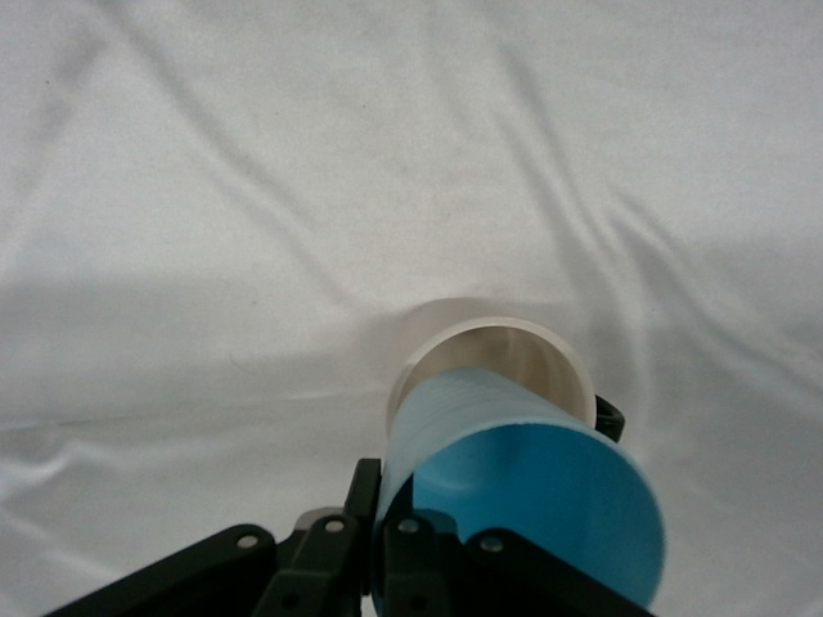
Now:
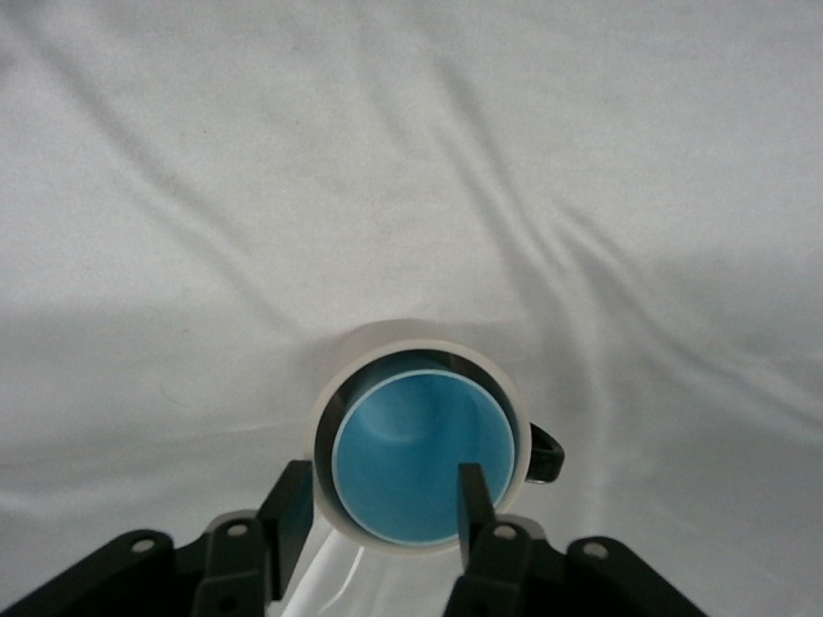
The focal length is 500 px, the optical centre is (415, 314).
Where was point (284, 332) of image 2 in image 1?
[346, 307]
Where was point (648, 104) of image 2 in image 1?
[708, 92]
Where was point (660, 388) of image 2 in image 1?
[703, 373]
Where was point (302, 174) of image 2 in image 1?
[367, 156]
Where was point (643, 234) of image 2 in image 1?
[695, 222]
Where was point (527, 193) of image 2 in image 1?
[583, 179]
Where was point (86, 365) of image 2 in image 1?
[163, 332]
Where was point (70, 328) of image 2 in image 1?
[149, 297]
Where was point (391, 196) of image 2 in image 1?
[451, 179]
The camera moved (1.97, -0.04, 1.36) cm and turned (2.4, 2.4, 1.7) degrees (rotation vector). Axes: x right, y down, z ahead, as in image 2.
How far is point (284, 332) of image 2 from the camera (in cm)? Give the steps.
In image 1: (346, 307)
Lens distortion: small
Without the rotation = (346, 307) rotated by (-2.4, -2.4, -1.7) degrees = (325, 330)
Parallax in x = 325 - 284 = 41 px
Pixels from centre = 325 - 415 = -90 px
Depth = (focal length · move right - pixels from centre · move ahead) / parallax = (500 · 1.97 - (-90) · 1.36) / 41 = (985 - (-122.4)) / 41 = 1107.4 / 41 = 27.0 cm
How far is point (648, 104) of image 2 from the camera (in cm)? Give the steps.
In image 1: (708, 92)
Lens distortion: small
Without the rotation = (708, 92) rotated by (-2.4, -2.4, -1.7) degrees = (670, 113)
Parallax in x = 670 - 648 = 22 px
Pixels from centre = 670 - 415 = 255 px
Depth = (focal length · move right - pixels from centre · move ahead) / parallax = (500 · 1.97 - 255 · 1.36) / 22 = (985 - 346.8) / 22 = 638.2 / 22 = 29.0 cm
